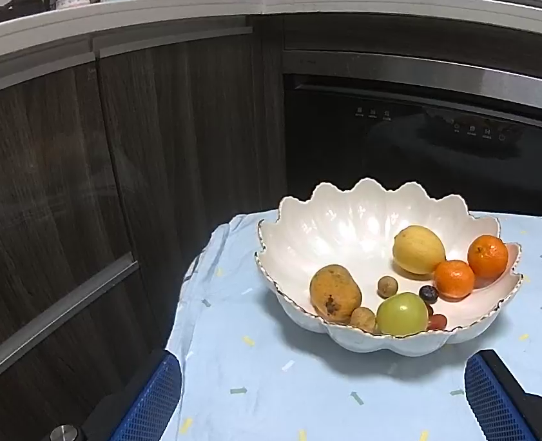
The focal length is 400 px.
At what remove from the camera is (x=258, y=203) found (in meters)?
0.895

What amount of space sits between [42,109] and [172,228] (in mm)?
325

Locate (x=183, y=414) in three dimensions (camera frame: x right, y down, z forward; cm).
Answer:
(-7.6, 15.7, 29.3)

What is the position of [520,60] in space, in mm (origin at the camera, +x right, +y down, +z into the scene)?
(385, -265, 502)

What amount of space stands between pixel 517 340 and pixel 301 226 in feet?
0.904

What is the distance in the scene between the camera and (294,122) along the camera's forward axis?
808mm

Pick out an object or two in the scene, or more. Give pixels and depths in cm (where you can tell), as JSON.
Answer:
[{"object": "dark grape", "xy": [429, 293]}, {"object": "bowl", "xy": [360, 221], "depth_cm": 49.5}]

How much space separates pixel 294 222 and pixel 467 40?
1.375 ft

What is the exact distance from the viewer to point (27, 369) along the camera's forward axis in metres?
0.469

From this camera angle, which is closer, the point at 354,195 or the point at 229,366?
the point at 229,366

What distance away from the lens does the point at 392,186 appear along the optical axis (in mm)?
742

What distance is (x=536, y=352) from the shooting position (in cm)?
31.0

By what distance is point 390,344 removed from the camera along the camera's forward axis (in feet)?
0.959

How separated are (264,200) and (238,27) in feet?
1.295

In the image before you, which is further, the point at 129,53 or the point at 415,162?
the point at 415,162

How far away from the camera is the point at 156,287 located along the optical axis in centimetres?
68.3

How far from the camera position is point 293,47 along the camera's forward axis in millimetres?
731

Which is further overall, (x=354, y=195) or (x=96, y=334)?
(x=96, y=334)
